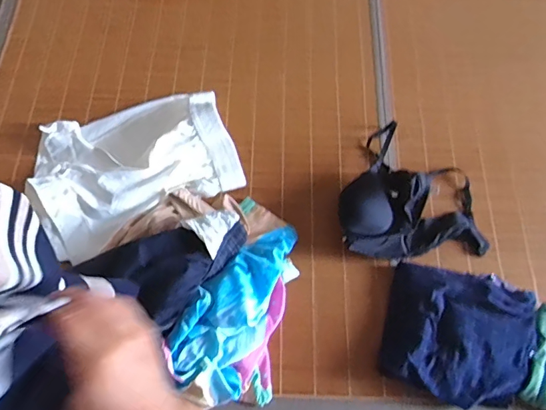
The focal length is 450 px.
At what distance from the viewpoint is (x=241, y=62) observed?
1032 millimetres

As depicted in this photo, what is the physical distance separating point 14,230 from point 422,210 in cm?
73.5

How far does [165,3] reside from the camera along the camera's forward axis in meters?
1.092

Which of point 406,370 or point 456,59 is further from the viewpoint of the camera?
point 456,59

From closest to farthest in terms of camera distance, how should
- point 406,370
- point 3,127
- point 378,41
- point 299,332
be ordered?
1. point 406,370
2. point 299,332
3. point 3,127
4. point 378,41

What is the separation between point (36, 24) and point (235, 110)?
0.515 metres

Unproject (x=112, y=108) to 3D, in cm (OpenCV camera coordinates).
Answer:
(-35.7, -21.4, 99.1)

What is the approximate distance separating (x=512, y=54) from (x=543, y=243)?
46.2cm

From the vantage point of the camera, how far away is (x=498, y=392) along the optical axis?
75.7cm

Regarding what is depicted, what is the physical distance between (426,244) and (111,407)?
70.4 cm

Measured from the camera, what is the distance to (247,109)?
983 millimetres

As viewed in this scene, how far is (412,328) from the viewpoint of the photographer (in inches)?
30.27

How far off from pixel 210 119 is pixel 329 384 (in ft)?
1.760

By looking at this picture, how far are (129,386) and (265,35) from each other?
0.928m

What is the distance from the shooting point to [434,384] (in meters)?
0.736

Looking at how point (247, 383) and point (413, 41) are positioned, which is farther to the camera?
point (413, 41)

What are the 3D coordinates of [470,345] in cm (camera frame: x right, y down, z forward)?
(33.6, 23.8, 75.7)

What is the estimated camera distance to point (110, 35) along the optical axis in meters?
1.051

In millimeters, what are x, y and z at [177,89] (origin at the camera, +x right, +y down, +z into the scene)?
(-215, -260, 1001)

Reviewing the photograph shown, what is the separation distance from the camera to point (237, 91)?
3.282 feet

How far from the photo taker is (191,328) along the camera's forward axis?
0.732m

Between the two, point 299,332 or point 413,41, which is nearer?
point 299,332

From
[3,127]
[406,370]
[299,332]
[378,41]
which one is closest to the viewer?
[406,370]
